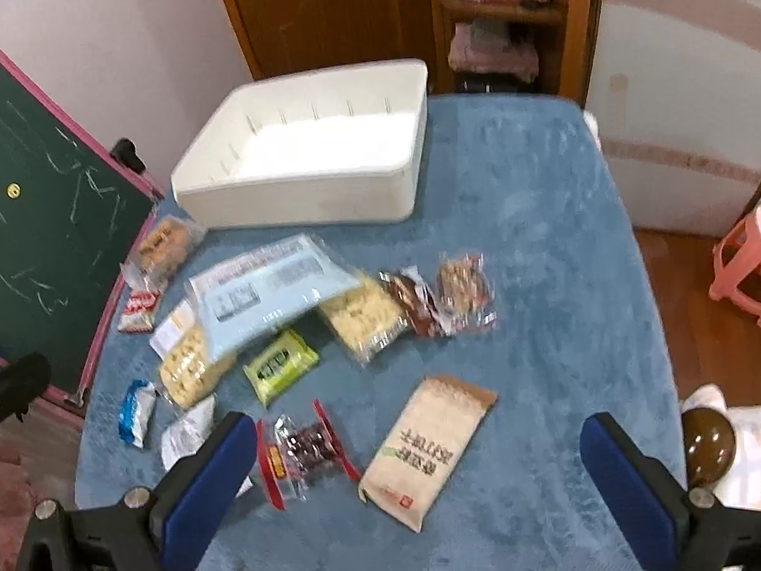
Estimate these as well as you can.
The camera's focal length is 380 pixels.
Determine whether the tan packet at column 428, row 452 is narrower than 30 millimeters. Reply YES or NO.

NO.

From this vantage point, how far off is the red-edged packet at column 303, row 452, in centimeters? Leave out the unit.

31.4

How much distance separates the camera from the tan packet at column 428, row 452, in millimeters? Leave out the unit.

303

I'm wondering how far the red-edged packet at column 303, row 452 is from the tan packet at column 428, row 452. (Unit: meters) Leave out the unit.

0.113

